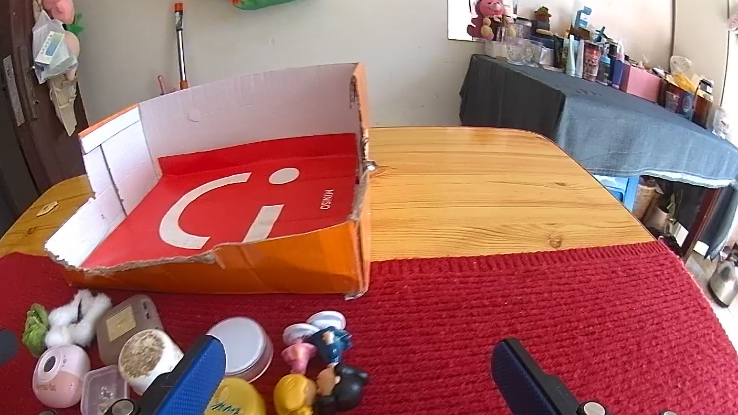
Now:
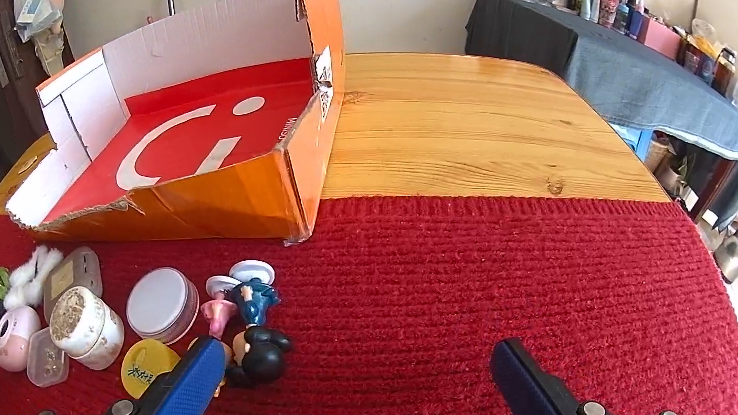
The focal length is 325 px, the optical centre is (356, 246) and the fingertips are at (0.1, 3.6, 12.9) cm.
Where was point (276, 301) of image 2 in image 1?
[349, 344]
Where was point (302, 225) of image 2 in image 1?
[361, 283]
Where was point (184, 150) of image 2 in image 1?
[229, 213]
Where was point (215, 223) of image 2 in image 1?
[287, 280]
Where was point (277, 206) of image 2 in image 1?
[346, 266]
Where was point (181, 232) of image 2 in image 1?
[248, 287]
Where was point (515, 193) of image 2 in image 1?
[524, 249]
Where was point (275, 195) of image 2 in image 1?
[346, 257]
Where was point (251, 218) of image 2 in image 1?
[323, 276]
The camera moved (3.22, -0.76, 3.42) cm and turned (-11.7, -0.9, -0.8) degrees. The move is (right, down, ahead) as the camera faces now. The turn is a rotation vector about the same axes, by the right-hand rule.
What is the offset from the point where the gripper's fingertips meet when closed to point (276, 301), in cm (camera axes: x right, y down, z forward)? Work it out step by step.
In image 1: (349, 344)
Lens distortion: small
With the camera's turn undone = (349, 344) rotated by (11.7, 0.9, 0.8) degrees = (353, 275)
Parallax in x = 353 − 276 = 77 px
Pixels from centre = 353 − 356 = -3 px
Depth = (focal length × move right − pixels from centre × move ahead) ÷ parallax = (325 × 3.22 − (-3) × 3.42) ÷ 77 = (1046.5 − (-10.26)) ÷ 77 = 1056.76 ÷ 77 = 13.7 cm
Right of the camera = (x − centre x) × depth ÷ focal length = (276 − 356) × 13.7 ÷ 325 = -3.4 cm
Down from the camera = (y − centre y) × depth ÷ focal length = (301 − 246) × 13.7 ÷ 325 = 2.3 cm
Offset = (right, down, depth) − fingertips = (-3.4, 2.3, 13.7) − (0.1, 3.6, 12.9) = (-3.5, -1.3, 0.8) cm
Between the fingers? maybe
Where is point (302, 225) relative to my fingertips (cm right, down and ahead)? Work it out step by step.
In image 1: (361, 283)
Lens distortion: small
With the camera's turn undone = (361, 283) rotated by (11.7, 0.9, 0.8) degrees = (366, 216)
Parallax in x = 366 − 302 = 64 px
Pixels from centre = 366 − 356 = 10 px
Depth = (focal length × move right − pixels from centre × move ahead) ÷ parallax = (325 × 3.22 − 10 × 3.42) ÷ 64 = (1046.5 − 34.2) ÷ 64 = 1012.3 ÷ 64 = 15.8 cm
Right of the camera = (x − centre x) × depth ÷ focal length = (302 − 356) × 15.8 ÷ 325 = -2.6 cm
Down from the camera = (y − centre y) × depth ÷ focal length = (225 − 246) × 15.8 ÷ 325 = -1.0 cm
Offset = (right, down, depth) − fingertips = (-2.6, -1.0, 15.8) − (0.1, 3.6, 12.9) = (-2.7, -4.6, 2.9) cm
Between the fingers? no
